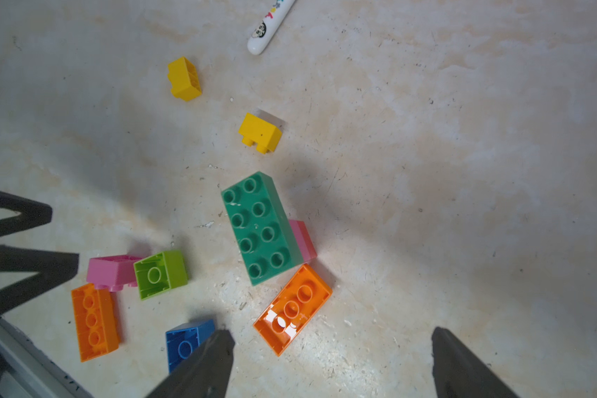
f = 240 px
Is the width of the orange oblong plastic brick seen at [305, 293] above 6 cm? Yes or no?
No
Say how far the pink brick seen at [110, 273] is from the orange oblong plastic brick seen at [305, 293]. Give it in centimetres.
17
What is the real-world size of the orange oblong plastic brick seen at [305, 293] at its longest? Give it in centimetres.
6
